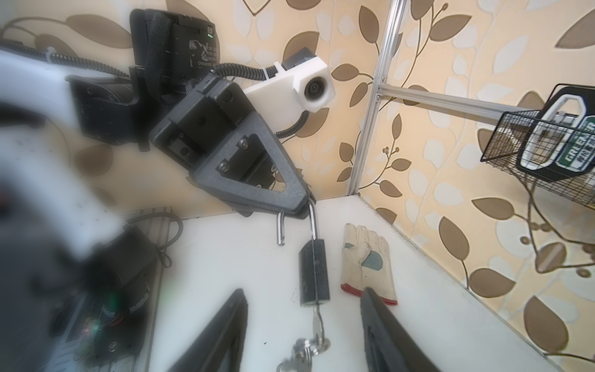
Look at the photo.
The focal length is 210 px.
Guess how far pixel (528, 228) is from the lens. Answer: 46.3 centimetres
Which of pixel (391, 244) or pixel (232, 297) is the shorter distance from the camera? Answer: pixel (232, 297)
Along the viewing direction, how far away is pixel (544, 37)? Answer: 42.1 centimetres
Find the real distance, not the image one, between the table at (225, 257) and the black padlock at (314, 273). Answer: 49.9 centimetres
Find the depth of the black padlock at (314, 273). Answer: 10.4 centimetres
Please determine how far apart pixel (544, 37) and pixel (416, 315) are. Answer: 60.8 centimetres
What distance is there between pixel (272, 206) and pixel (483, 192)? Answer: 62.4 centimetres
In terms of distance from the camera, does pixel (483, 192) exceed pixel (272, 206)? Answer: yes
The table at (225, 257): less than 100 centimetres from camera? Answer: yes
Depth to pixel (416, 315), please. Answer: 46.9 centimetres
